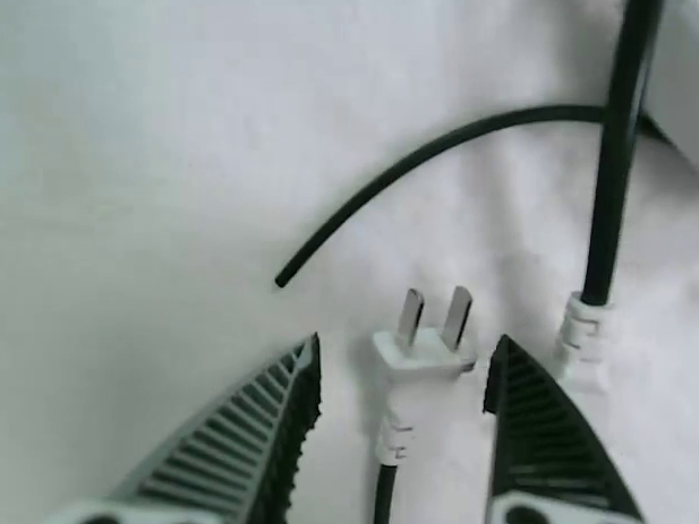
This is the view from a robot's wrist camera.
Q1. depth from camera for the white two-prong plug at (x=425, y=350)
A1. 0.130 meters

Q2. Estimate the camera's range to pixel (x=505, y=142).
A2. 0.116 meters

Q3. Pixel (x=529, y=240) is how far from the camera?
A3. 0.123 meters

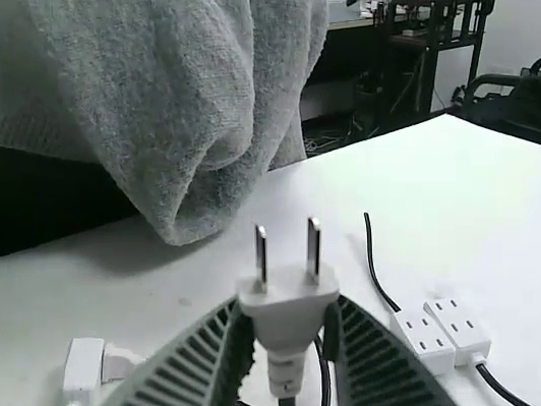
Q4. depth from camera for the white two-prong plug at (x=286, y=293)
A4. 0.116 meters

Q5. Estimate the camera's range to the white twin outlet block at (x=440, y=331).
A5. 0.293 meters

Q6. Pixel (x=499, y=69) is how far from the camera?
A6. 2.733 meters

